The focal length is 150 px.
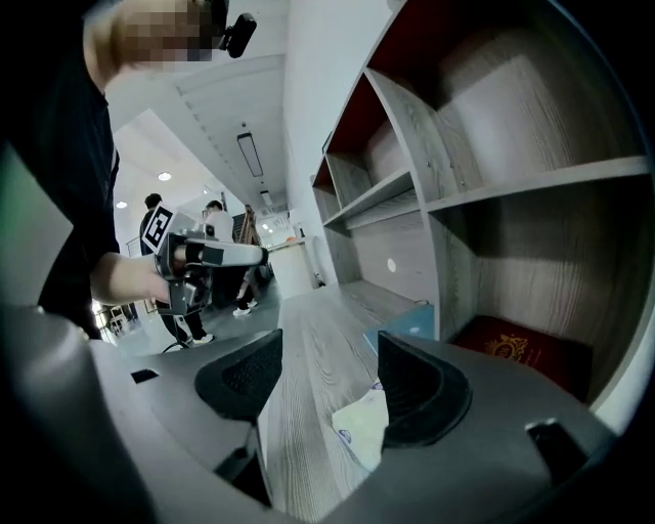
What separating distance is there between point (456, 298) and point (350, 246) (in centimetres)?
60.8

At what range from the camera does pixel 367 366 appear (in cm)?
27.1

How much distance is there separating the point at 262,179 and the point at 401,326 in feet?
12.871

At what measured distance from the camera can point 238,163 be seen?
238.6 centimetres

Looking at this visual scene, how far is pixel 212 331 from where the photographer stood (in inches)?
63.96

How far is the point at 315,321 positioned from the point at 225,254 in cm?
41.5

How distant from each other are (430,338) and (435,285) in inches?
5.87

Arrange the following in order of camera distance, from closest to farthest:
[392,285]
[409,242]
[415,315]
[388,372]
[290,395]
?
[388,372]
[290,395]
[415,315]
[409,242]
[392,285]

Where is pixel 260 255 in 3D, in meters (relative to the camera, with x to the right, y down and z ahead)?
(-0.084, -0.006, 0.186)

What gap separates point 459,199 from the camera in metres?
0.139

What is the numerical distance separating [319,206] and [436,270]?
667mm

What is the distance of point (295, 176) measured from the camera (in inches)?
75.14

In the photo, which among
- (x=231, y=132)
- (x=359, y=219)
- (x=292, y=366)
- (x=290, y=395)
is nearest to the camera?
(x=290, y=395)

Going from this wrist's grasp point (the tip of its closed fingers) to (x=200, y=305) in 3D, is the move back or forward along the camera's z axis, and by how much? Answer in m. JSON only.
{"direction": "forward", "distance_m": 0.080}

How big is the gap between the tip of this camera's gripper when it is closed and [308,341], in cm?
35.5

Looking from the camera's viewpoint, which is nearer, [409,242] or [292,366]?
[292,366]

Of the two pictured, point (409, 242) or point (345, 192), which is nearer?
point (409, 242)

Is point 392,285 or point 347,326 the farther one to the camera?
point 392,285

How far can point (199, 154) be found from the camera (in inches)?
60.76

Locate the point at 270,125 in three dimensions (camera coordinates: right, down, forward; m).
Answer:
(-0.826, -1.957, 1.755)

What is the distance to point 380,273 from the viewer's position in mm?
623

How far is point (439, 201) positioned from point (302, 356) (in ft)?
1.382

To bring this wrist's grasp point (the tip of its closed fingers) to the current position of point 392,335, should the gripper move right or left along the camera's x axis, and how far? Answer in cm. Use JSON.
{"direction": "right", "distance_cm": 4.5}

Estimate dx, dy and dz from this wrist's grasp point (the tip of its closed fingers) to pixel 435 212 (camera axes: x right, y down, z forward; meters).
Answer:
(0.163, -0.122, 0.087)

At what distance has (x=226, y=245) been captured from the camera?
171 millimetres

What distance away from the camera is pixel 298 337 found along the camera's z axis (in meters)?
0.442

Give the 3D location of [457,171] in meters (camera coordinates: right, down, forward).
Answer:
(0.232, -0.158, 0.205)
